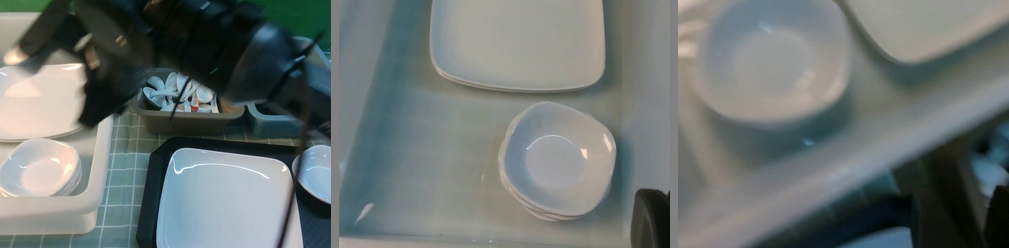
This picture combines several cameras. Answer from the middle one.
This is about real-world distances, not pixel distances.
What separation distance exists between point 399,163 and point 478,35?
0.192 metres

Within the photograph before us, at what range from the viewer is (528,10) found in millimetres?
505

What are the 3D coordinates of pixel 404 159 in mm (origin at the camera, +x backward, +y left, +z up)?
(-439, 119, -43)

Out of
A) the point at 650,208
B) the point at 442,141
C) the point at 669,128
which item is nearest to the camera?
the point at 650,208

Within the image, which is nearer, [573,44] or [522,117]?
[522,117]

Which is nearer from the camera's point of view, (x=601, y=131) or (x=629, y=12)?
(x=601, y=131)

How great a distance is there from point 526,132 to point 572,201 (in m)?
0.093

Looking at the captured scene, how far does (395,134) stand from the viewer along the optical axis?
1.475ft

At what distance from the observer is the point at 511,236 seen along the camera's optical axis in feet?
1.375

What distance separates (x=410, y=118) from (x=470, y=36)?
13.2cm

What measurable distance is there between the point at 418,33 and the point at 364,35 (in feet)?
0.256

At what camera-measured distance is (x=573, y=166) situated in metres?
0.423

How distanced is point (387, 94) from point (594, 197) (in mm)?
284

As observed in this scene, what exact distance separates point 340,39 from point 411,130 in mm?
130

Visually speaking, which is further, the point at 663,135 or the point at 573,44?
the point at 573,44

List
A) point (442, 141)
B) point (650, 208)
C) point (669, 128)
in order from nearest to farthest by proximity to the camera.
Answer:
point (650, 208) → point (669, 128) → point (442, 141)

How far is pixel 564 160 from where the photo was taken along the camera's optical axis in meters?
0.424

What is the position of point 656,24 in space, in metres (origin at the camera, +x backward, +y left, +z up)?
(-0.434, -0.186, 0.121)

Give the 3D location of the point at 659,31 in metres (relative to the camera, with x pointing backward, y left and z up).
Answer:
(-0.427, -0.186, 0.111)

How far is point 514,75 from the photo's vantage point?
46.8 centimetres

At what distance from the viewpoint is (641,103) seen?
0.444 m

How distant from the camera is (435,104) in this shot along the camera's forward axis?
0.471 metres

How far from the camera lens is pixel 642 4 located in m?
0.480
